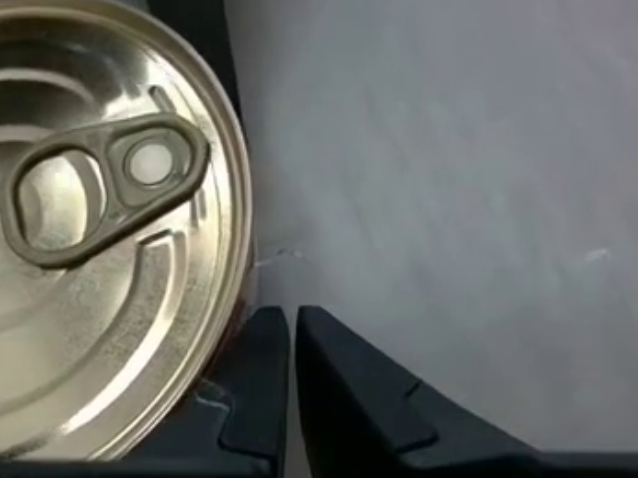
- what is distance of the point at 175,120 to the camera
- Around 95 millimeters.
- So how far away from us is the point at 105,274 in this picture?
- 91 millimeters or so.
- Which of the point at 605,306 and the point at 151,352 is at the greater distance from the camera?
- The point at 605,306 sits farther back.
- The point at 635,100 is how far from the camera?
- 145 millimeters.
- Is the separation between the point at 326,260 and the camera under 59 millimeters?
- nope
